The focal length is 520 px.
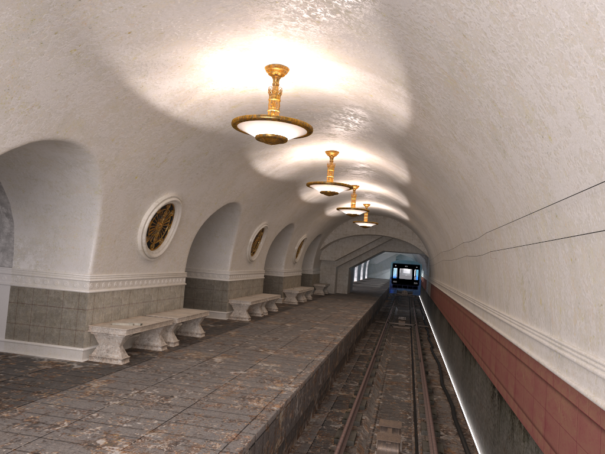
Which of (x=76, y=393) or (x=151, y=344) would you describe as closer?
(x=76, y=393)

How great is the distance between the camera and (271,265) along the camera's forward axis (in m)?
19.4

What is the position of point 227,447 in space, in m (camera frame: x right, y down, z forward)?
(-0.65, 1.92, 4.56)

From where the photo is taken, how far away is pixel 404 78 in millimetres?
5263

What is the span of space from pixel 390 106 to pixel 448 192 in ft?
7.61

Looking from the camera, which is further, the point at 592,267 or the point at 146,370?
the point at 146,370

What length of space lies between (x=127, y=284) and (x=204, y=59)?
13.7 ft

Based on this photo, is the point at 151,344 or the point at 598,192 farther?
the point at 151,344

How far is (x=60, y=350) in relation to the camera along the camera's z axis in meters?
7.51

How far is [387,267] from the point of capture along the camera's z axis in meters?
62.4

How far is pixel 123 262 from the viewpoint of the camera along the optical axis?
8.34m

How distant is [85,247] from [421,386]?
7.78 metres

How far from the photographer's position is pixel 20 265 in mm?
7757

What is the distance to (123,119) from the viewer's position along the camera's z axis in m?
6.52

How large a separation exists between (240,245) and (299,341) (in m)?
3.95

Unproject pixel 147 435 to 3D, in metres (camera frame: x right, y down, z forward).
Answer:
(-1.39, 1.87, 4.70)

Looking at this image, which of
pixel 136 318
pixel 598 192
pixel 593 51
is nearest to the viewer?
pixel 593 51

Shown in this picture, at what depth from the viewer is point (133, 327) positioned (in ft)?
25.0

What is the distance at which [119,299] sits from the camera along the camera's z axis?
831 centimetres

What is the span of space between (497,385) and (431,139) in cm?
310

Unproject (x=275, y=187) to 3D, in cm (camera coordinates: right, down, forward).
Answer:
(-69, -99, 1319)

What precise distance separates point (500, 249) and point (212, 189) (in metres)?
6.17

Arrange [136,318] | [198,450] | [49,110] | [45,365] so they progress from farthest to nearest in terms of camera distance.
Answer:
[136,318]
[45,365]
[49,110]
[198,450]
